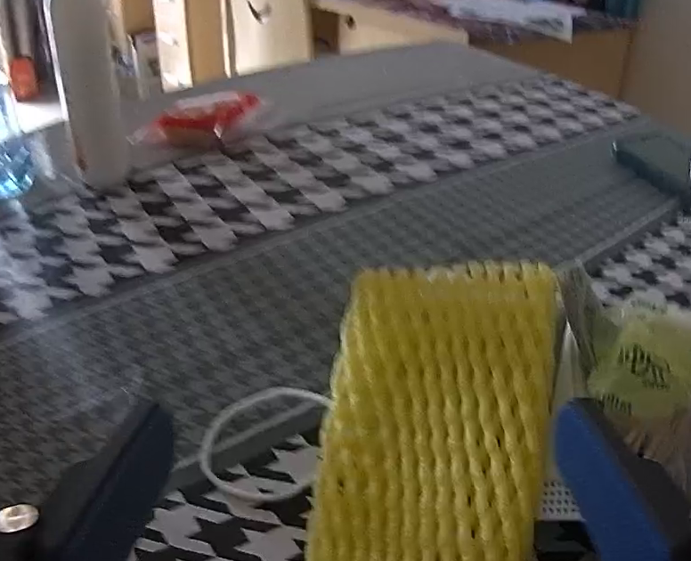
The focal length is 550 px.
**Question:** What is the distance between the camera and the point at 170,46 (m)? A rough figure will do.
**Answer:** 1.77

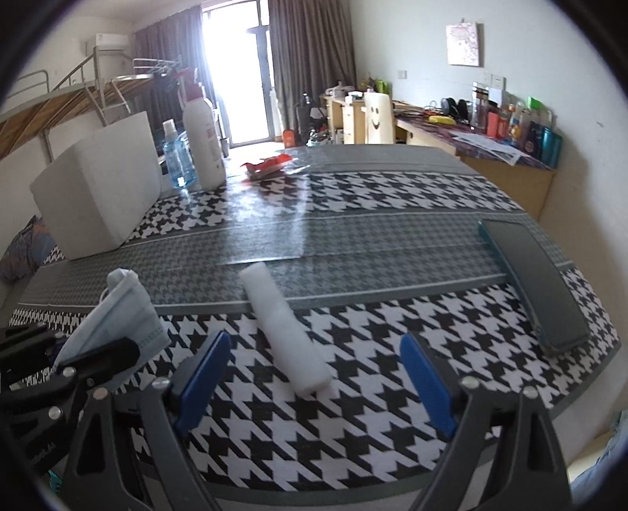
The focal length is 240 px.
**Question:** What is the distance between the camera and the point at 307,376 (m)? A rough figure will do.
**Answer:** 0.11

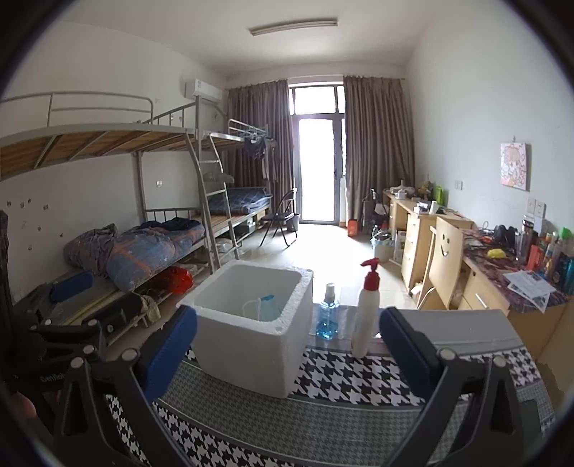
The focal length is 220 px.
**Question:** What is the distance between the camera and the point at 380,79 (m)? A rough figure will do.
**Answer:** 2.65

